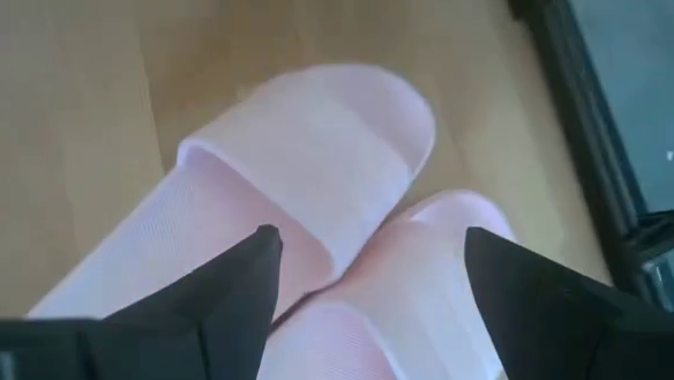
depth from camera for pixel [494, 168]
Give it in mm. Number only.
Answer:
267
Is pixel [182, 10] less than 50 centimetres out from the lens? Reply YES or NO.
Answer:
YES
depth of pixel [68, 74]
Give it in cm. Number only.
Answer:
20.4
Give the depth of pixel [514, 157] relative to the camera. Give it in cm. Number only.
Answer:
27.3
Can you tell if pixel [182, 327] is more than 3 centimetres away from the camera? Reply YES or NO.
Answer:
YES
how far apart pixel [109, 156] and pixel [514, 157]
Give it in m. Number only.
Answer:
0.263
